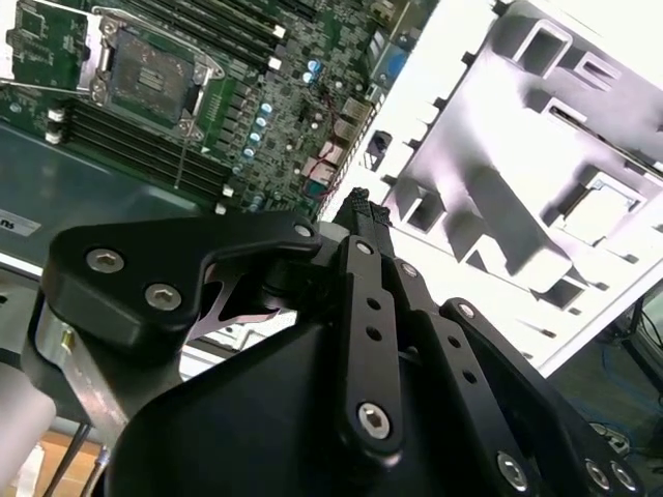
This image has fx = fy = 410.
How far back from the lens is point (184, 199), in m? No need to be exact. Format: JSON
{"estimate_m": 0.38}
How far away does point (636, 53) sit from the point where this was shot, in m? No need to be exact. Format: JSON
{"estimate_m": 0.31}
From the camera, how far is point (523, 92), in m? No need to be exact. Format: JSON
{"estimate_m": 0.33}
Is point (337, 245) nearer the camera than point (624, 428), or is it the reverse? Format: JSON
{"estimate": "point (337, 245)"}
is point (620, 146) closer than 0.63 meters to the camera
Format: JSON
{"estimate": true}
Where along the depth axis is point (106, 67), counting from the camera, in m? No need to be exact. Format: JSON
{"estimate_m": 0.32}
Judging from the image, how far is point (106, 67) from point (184, 199), in m? No need to be exact. Format: JSON
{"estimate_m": 0.12}
